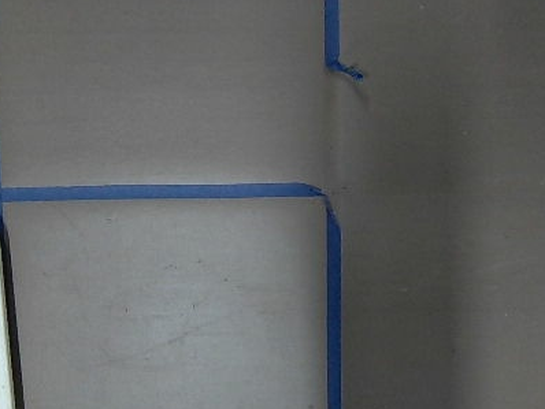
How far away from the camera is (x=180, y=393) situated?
1.559ft

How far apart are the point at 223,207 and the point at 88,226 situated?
98mm

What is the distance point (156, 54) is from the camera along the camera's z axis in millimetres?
446

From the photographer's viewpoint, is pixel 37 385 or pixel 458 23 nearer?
pixel 458 23

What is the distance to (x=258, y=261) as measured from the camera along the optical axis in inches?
18.10

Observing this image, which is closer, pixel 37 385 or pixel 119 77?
pixel 119 77

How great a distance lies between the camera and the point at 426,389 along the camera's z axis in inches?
18.25

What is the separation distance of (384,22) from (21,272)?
314 mm

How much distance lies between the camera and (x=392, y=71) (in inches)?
17.20

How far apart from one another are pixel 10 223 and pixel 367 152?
0.260 metres

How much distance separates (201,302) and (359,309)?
115 mm

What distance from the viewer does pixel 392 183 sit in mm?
447

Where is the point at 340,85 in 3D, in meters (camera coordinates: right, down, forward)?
(0.047, -0.083, 0.440)

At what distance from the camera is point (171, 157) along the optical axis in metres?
0.454

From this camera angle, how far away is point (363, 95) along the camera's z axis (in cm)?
44.0

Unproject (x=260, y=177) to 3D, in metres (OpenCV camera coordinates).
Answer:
(-0.008, -0.019, 0.452)

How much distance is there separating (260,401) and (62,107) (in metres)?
0.256

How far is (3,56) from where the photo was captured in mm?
452

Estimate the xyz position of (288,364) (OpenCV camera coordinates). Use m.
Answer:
(0.012, 0.118, 0.468)

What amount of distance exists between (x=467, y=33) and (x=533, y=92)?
0.062 m

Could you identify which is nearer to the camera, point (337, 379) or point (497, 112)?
point (497, 112)
